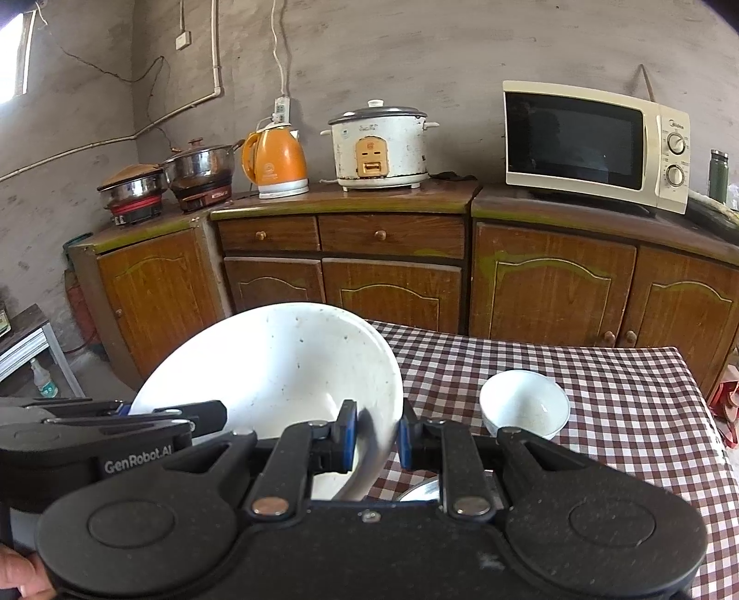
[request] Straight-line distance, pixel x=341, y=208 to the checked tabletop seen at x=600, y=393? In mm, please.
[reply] 690
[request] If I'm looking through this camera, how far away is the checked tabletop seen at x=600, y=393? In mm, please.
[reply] 486
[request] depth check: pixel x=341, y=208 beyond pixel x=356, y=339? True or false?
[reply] true
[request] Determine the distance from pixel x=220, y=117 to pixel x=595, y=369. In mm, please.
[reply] 1738
